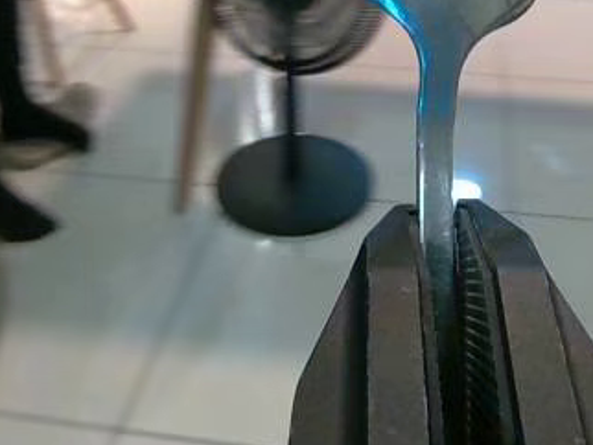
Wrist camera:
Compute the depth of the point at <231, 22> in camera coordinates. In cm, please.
Around 114.4 centimeters.

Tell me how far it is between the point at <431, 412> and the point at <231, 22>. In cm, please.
Close to 112.9 centimeters.

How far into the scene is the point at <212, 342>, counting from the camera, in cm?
Its depth is about 115.6 centimeters.

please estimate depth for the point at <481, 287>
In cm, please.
About 8.2 centimeters from the camera.

